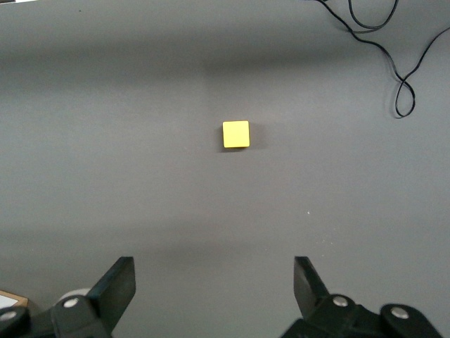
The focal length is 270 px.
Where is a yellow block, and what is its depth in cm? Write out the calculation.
Location: (236, 130)
Endpoints: (235, 121), (237, 147)
Size in the image = √((237 − 235)² + (147 − 121)²) = 26 px
Real size ≈ 5.0 cm
Depth = focal length × real size ÷ size in the image = 270 × 5.0 ÷ 26 = 51.9 cm
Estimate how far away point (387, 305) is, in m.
0.103
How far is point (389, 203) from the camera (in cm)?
57.9
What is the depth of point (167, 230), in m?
0.617
